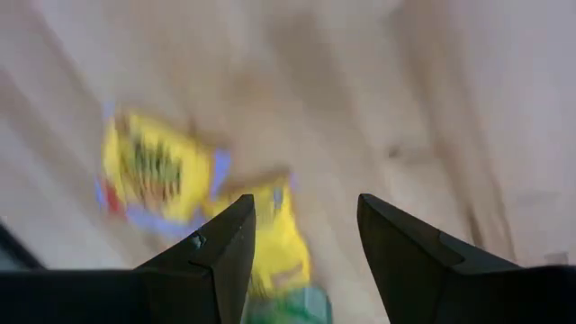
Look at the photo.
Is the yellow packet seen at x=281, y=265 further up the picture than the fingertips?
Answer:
No
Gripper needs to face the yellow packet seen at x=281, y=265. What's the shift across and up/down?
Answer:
Left: 0.014 m, then down: 0.074 m
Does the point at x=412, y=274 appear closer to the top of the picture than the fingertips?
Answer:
No
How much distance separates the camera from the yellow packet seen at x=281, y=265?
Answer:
0.189 m
